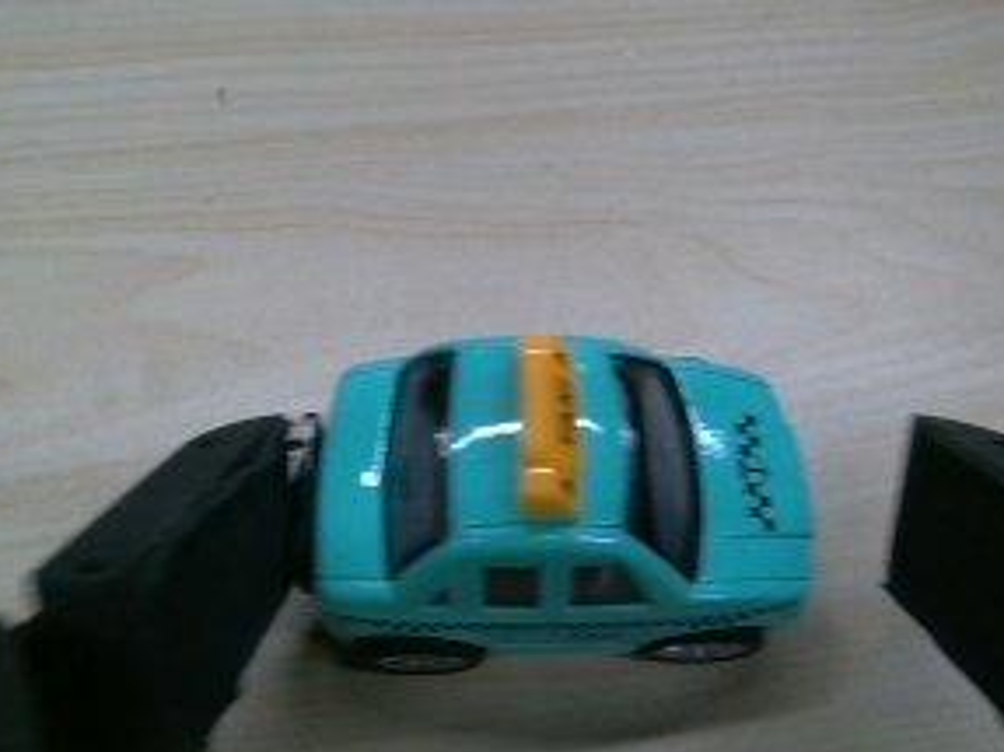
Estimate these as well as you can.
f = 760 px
width across the teal toy taxi:
5 cm
the teal toy taxi z-depth:
7 cm
